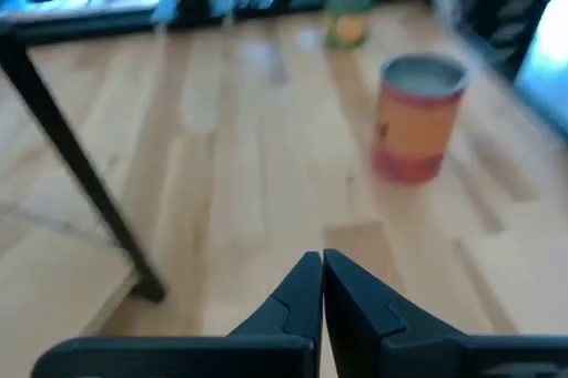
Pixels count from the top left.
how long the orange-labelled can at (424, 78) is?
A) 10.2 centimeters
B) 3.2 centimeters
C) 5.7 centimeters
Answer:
A
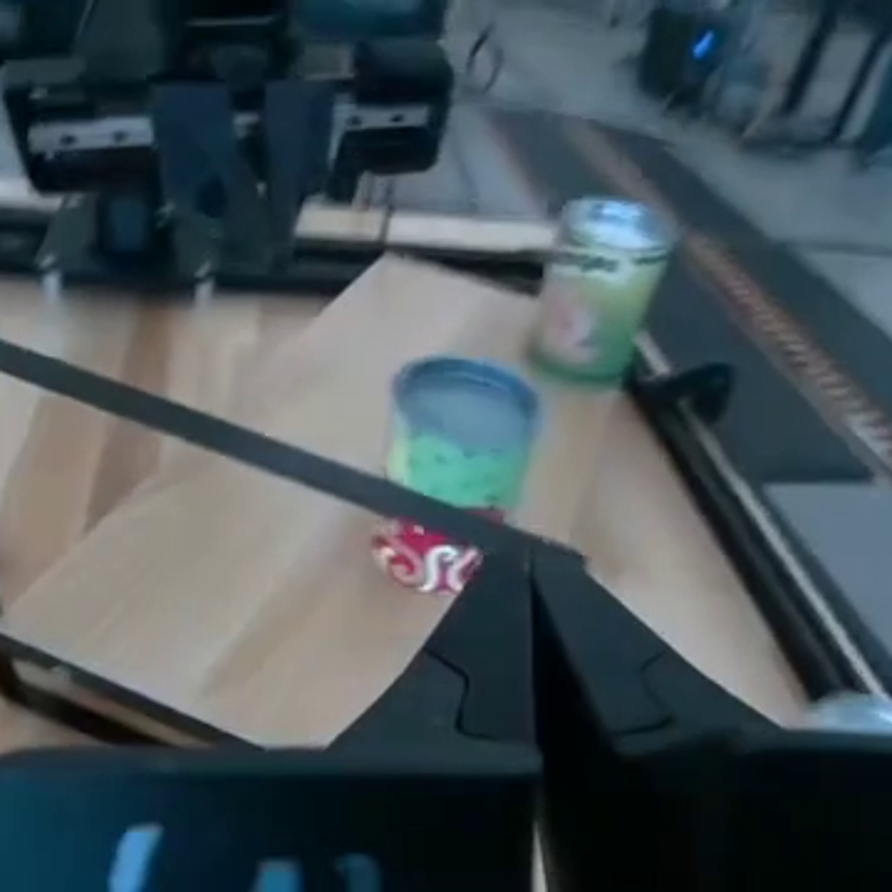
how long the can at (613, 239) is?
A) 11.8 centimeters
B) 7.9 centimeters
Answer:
A
